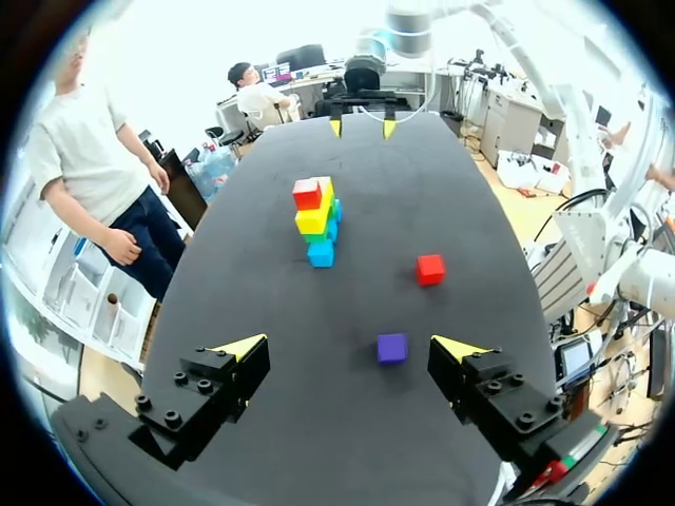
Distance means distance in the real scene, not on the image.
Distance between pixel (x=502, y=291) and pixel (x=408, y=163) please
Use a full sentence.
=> Pixel (x=408, y=163) lies at a distance from pixel (x=502, y=291) of about 13.9 in.
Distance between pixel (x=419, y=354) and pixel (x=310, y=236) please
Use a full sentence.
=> Pixel (x=310, y=236) lies at a distance from pixel (x=419, y=354) of about 8.4 in.
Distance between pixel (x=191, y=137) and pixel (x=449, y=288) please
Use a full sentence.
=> Pixel (x=449, y=288) lies at a distance from pixel (x=191, y=137) of about 108.6 in.
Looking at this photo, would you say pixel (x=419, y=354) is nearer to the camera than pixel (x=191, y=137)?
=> Yes
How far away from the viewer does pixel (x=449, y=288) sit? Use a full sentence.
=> In this image, the depth of pixel (x=449, y=288) is roughly 11.5 in.
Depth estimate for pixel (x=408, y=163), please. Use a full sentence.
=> From the lens, pixel (x=408, y=163) is about 18.8 in away.
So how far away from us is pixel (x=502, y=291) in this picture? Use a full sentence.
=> Relative to the camera, pixel (x=502, y=291) sits at a depth of 10.8 in.
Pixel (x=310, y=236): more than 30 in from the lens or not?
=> No
